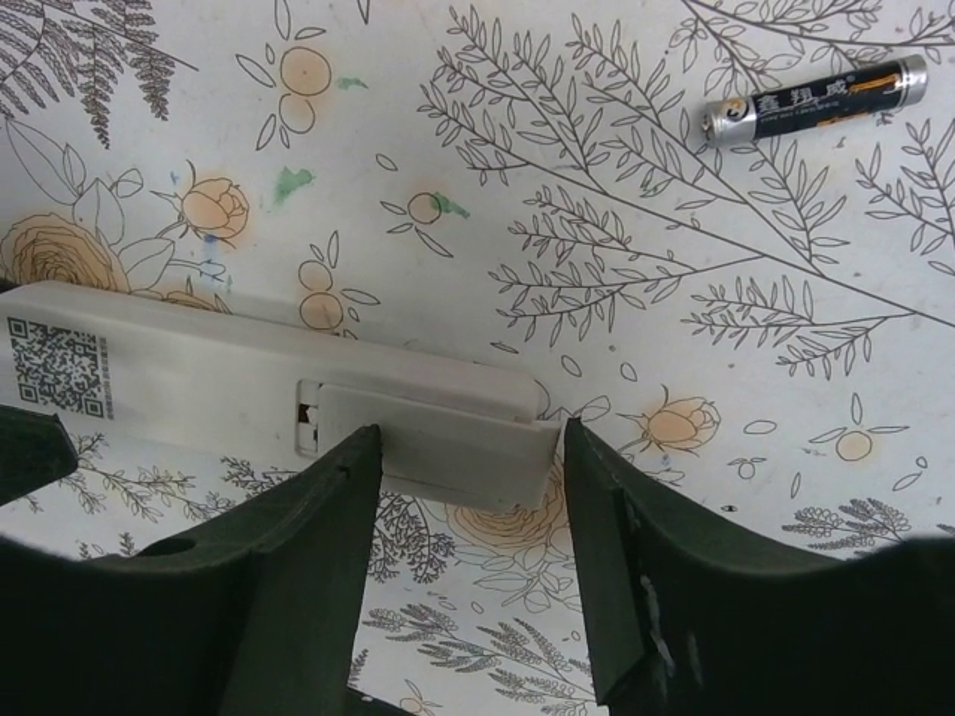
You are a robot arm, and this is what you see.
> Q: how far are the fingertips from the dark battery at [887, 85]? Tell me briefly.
roughly 0.118 m
